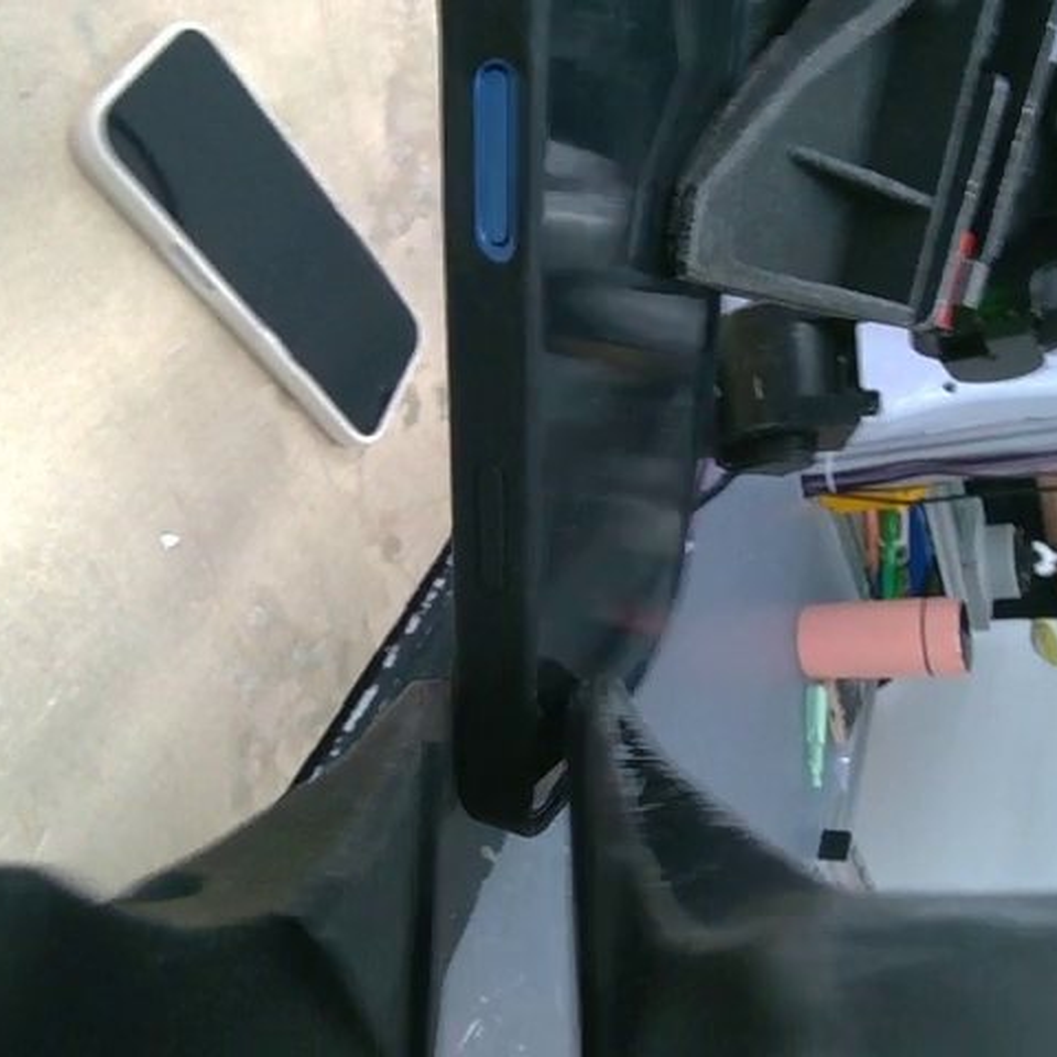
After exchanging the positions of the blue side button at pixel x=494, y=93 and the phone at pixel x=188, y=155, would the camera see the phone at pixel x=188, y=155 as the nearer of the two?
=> yes
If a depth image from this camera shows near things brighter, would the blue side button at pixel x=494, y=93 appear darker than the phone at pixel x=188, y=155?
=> no
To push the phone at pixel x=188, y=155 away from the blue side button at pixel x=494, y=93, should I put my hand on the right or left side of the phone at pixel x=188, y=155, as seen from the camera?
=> right
